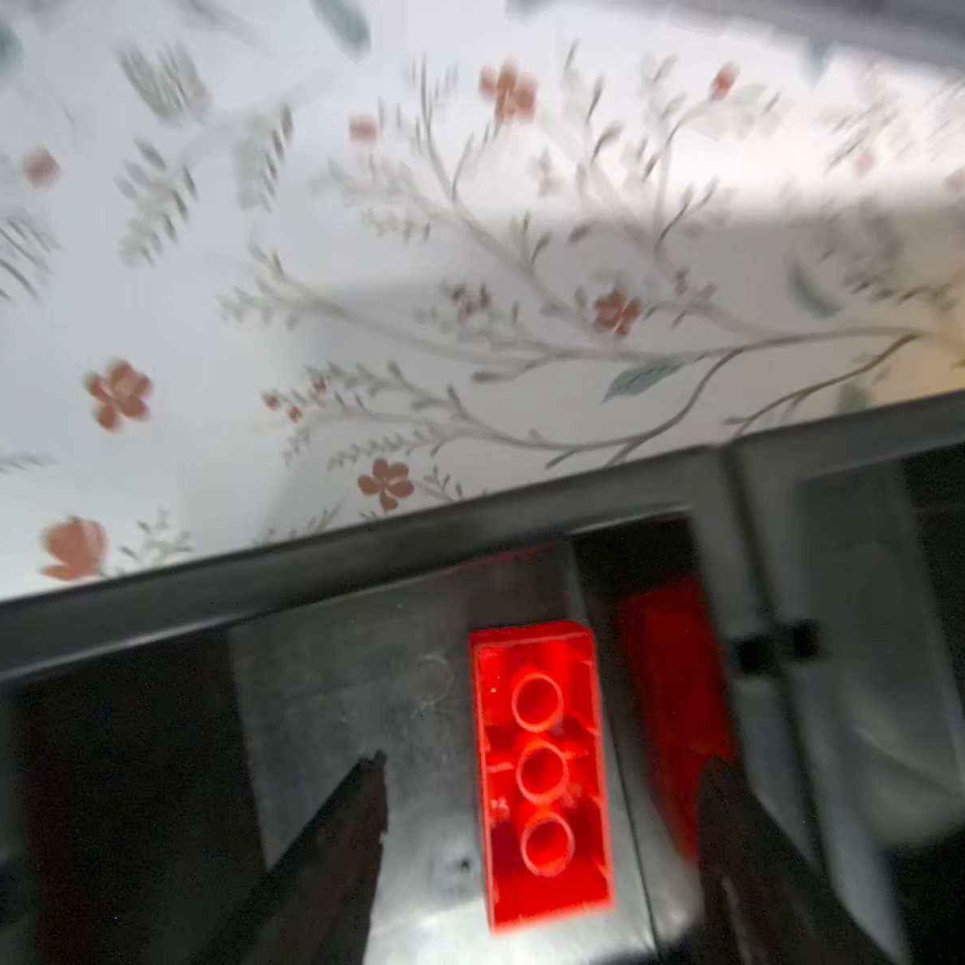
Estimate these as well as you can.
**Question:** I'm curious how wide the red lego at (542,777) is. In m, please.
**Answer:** It measures about 0.031 metres.

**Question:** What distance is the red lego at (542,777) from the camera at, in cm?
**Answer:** It's roughly 13.7 centimetres from the lens.

